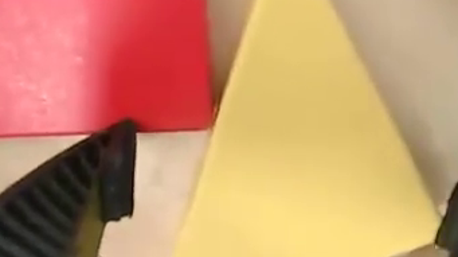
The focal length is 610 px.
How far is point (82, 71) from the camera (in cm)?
12.5
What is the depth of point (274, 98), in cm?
12.2
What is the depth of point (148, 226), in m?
0.146
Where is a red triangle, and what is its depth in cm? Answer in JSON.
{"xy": [85, 37], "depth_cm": 12.2}
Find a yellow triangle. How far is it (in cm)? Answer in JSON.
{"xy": [309, 195], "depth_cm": 13.0}
